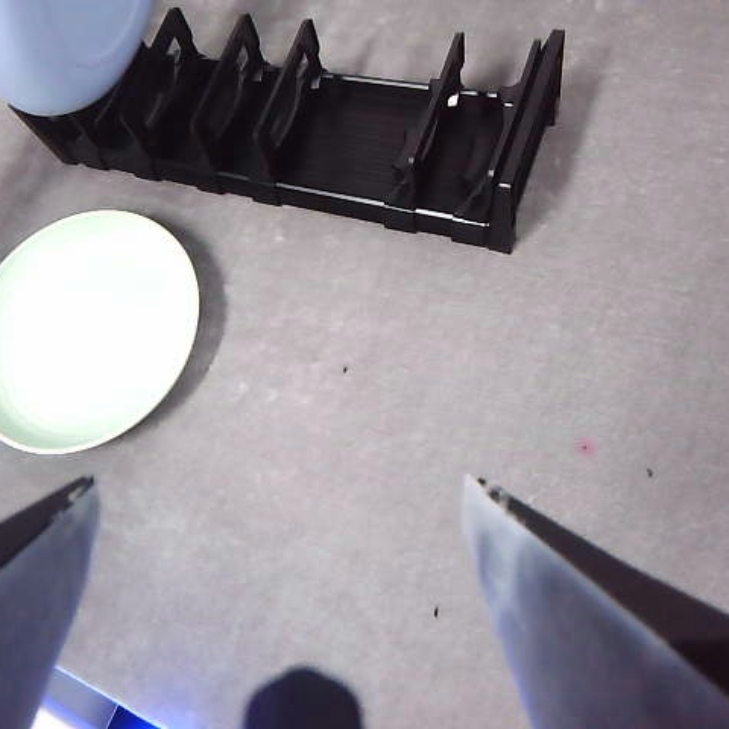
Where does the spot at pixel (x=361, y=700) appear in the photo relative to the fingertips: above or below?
below
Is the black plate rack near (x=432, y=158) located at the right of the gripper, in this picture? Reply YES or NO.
YES
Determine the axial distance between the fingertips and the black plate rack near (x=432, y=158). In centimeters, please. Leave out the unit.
40.8
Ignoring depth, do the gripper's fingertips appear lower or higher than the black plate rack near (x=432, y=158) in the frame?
lower
